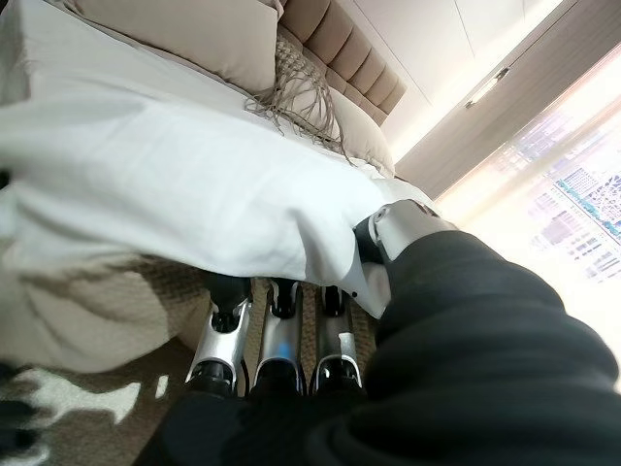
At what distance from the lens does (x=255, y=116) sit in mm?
943

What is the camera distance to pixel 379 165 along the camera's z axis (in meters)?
1.715

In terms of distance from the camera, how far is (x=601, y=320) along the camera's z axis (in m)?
2.181

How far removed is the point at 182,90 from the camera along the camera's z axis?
2.350 ft

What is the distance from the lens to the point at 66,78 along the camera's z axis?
0.481m

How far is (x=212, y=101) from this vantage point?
2.584 ft

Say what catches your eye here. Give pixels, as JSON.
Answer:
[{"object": "white cloth", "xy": [175, 195]}, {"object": "padded headboard", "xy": [339, 58]}, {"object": "fringed throw", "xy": [291, 91]}]
